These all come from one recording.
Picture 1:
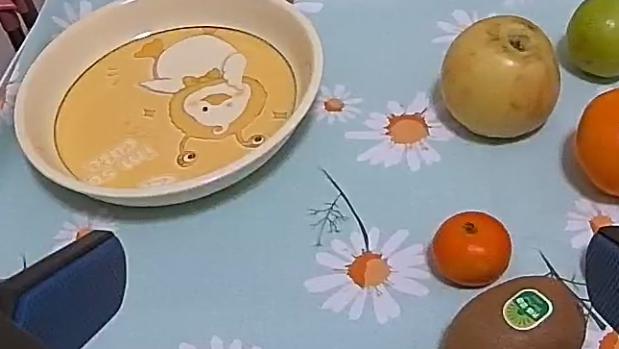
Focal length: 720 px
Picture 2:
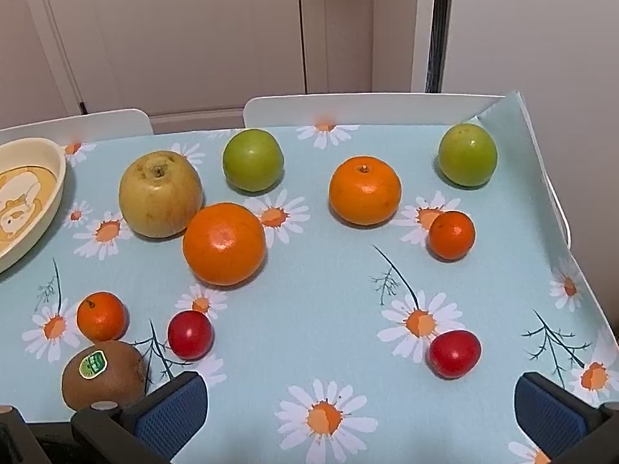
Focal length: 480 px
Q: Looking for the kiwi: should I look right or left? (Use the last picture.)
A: Left
